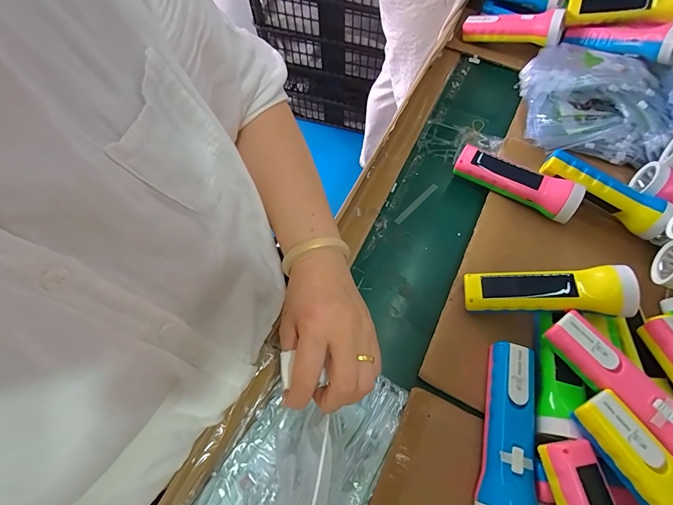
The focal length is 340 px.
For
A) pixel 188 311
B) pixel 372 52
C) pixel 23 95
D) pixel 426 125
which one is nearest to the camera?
pixel 23 95

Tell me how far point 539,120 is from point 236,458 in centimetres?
57.5

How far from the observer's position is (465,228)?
457 millimetres

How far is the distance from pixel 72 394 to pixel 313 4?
1.196m

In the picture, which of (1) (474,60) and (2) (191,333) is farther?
(1) (474,60)

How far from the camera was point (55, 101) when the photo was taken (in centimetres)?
17.4

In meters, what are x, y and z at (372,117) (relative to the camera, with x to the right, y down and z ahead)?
(0.123, -0.447, 1.122)

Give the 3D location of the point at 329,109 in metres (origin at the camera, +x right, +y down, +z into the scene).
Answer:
(-0.023, -0.576, 1.374)

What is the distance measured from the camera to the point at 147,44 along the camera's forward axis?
0.209 m

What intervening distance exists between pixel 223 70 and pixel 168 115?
0.072m

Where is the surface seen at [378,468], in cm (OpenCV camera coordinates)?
(4.3, 21.3, 34.3)

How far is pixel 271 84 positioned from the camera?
340mm

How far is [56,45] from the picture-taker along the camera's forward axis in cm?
17.5

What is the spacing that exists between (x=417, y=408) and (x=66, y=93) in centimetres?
37.4

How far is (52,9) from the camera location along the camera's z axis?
0.566 feet

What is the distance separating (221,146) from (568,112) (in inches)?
19.19

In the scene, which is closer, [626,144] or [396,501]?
[396,501]

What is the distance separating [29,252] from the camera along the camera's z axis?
0.553 ft

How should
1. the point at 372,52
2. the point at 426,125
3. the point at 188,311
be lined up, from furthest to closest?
the point at 372,52 > the point at 426,125 > the point at 188,311

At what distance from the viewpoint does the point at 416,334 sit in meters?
0.395

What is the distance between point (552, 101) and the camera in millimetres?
478

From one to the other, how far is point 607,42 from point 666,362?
1.517 feet
